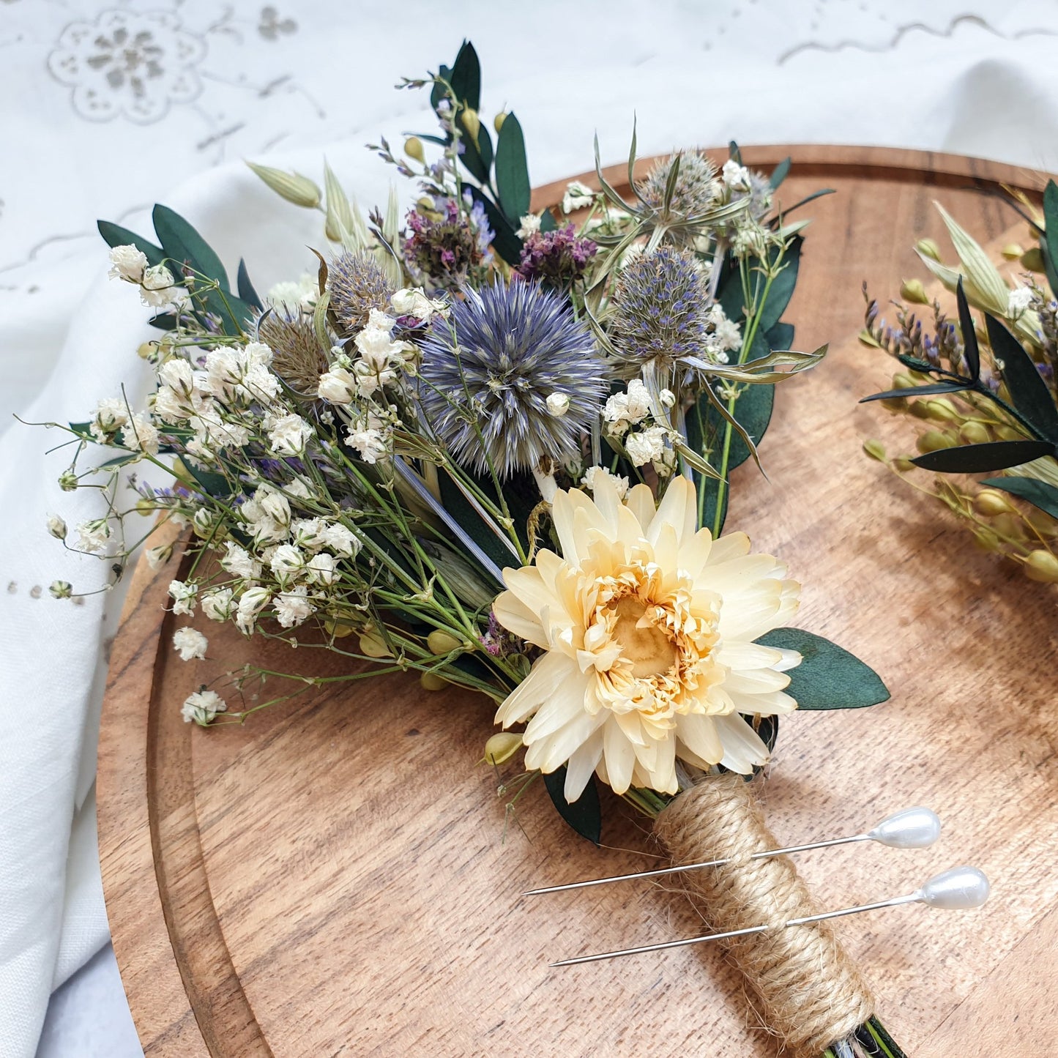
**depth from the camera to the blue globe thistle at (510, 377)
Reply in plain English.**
The blue globe thistle at (510, 377) sits about 178 millimetres away.

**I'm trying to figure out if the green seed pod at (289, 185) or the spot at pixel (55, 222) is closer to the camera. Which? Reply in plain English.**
That would be the green seed pod at (289, 185).

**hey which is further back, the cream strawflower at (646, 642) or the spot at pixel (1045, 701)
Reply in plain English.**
The spot at pixel (1045, 701) is deeper.

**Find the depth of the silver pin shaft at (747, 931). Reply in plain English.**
That's 171 millimetres.

